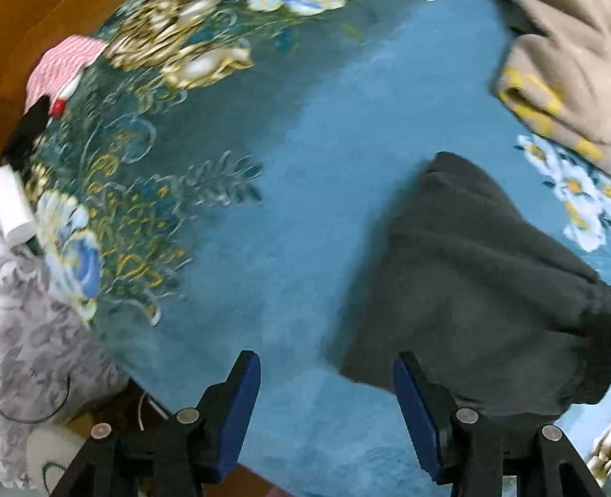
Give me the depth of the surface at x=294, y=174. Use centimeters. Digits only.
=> 29.3
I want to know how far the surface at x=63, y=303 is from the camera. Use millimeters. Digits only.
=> 349
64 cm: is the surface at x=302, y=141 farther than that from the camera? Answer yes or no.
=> no
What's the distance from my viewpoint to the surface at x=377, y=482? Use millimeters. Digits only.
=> 241
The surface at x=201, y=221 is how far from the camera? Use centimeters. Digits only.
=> 29.8
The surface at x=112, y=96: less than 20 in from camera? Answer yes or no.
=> yes
